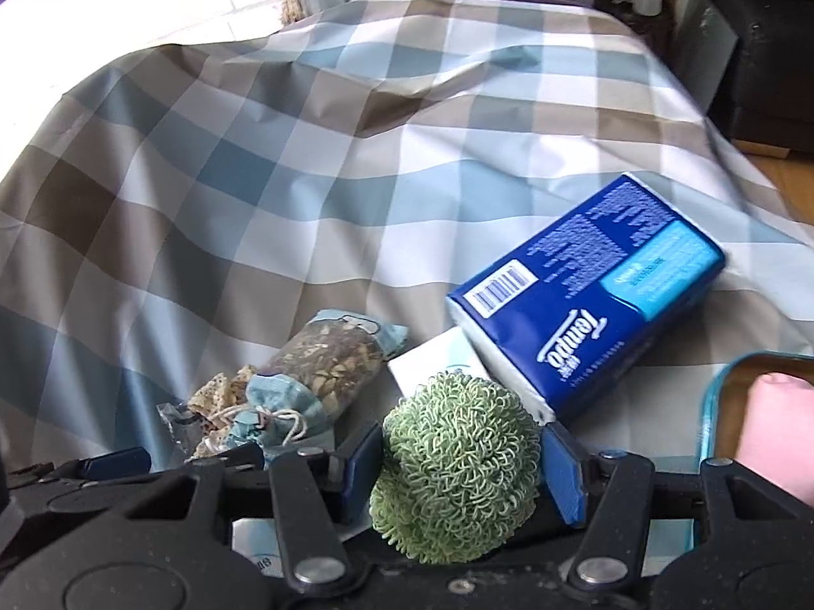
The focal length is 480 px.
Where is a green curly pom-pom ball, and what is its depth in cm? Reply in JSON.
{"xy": [457, 482], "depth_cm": 11.8}
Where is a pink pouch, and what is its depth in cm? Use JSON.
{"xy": [798, 436], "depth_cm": 21.5}
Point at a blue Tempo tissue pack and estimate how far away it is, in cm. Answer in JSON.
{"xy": [565, 313], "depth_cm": 26.4}
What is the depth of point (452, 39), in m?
0.533
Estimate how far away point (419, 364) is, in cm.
29.2
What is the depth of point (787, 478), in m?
0.210
